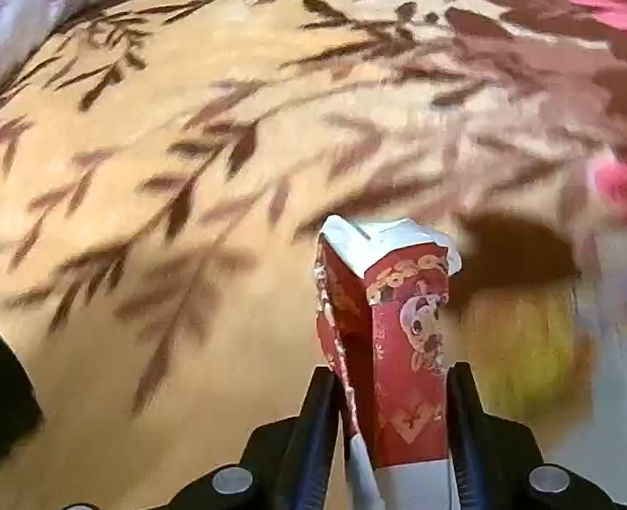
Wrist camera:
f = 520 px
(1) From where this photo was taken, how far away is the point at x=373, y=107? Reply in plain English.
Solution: Relative to the camera, the point at x=373, y=107 sits at a depth of 0.37 meters.
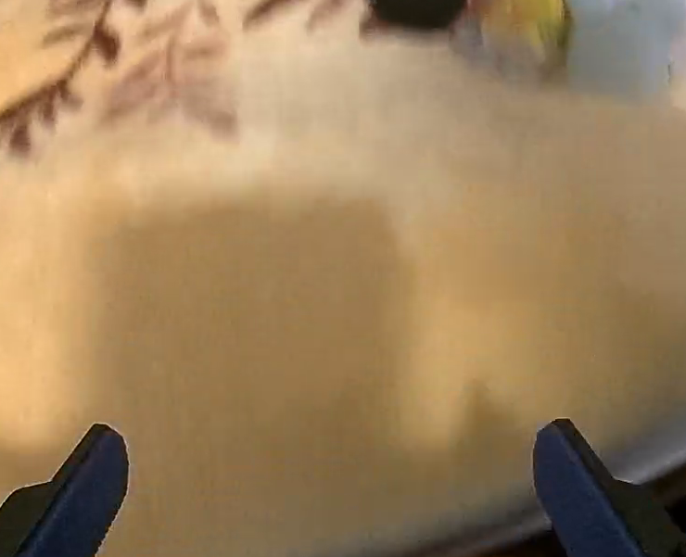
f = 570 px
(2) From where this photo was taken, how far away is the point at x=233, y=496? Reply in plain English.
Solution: Relative to the camera, the point at x=233, y=496 sits at a depth of 0.14 meters.
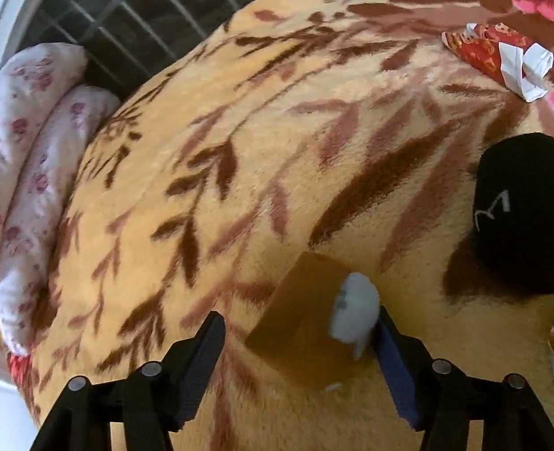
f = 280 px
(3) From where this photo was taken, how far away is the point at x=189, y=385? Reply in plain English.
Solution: Relative to the camera, the point at x=189, y=385 sits at a depth of 0.07 meters.
